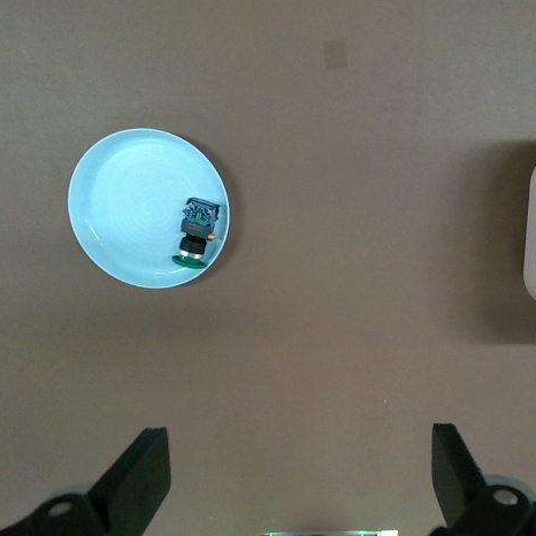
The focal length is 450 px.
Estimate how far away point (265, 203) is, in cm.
52.8
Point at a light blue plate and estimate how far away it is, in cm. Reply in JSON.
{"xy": [135, 180], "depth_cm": 51.8}
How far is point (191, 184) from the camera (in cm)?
51.9
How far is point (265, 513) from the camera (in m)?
0.632
